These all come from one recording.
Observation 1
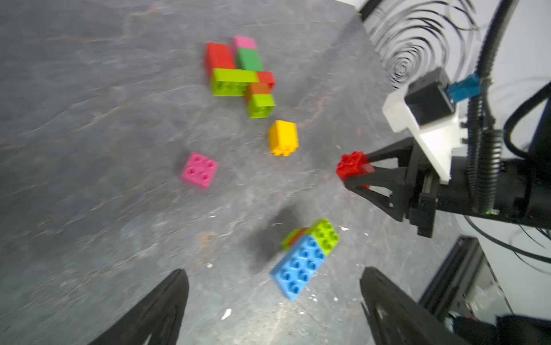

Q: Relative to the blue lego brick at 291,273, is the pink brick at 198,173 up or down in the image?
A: up
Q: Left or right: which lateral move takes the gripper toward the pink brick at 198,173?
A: left
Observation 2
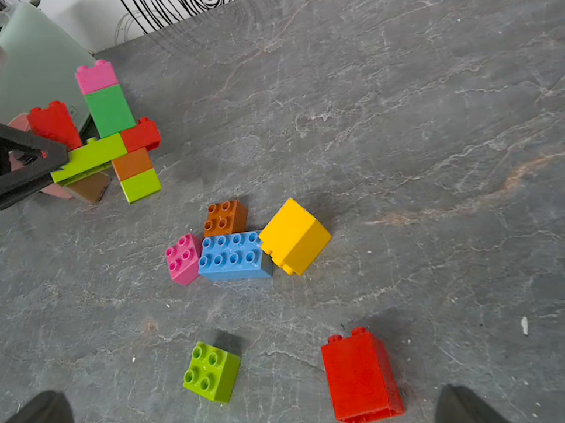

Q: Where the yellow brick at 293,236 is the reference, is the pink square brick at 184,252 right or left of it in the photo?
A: left
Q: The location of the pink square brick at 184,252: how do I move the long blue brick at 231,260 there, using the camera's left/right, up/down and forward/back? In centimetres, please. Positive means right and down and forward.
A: (-4.4, -0.1, 3.2)
